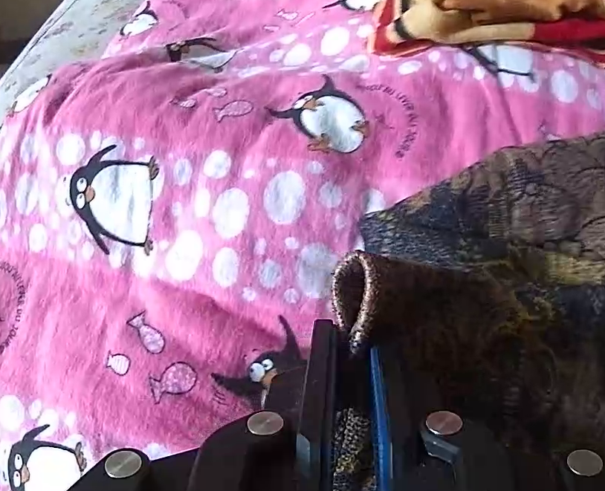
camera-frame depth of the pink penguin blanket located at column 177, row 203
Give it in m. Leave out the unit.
0.206
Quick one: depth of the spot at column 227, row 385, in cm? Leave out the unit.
17.3
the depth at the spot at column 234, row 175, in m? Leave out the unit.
0.204
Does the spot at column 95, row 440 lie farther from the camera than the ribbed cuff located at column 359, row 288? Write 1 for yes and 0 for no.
1
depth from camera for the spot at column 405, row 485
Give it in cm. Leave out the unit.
6.7
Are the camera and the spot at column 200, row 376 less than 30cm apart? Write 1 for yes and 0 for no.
1
